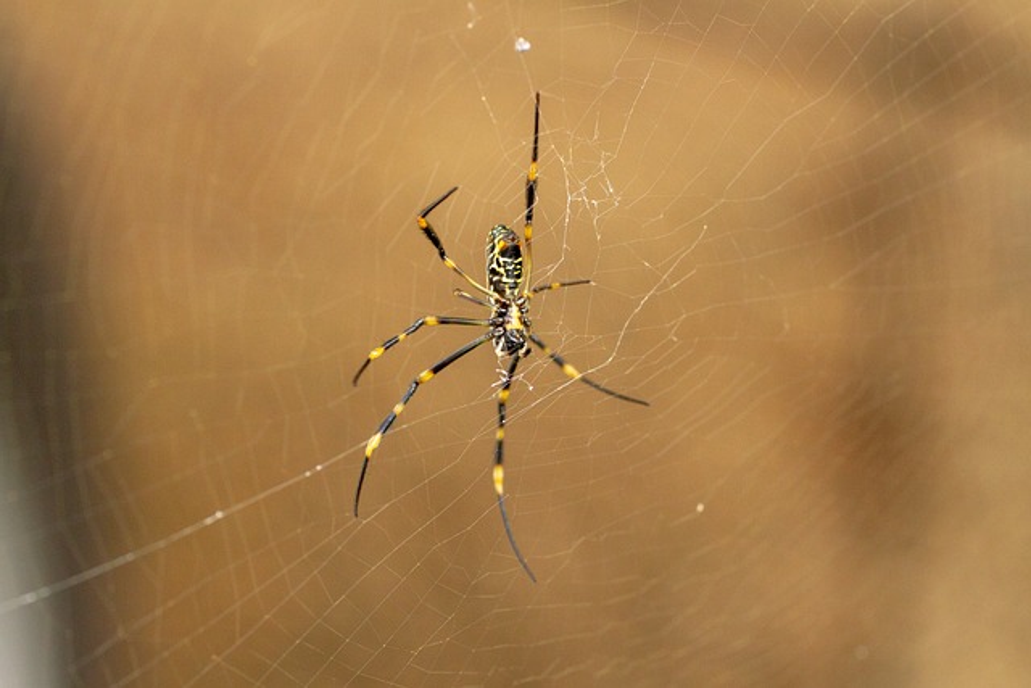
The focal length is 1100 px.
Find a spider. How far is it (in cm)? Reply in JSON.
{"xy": [498, 331], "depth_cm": 24.0}
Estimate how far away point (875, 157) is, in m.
0.29
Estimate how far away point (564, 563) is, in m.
0.27
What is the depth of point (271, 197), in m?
0.23
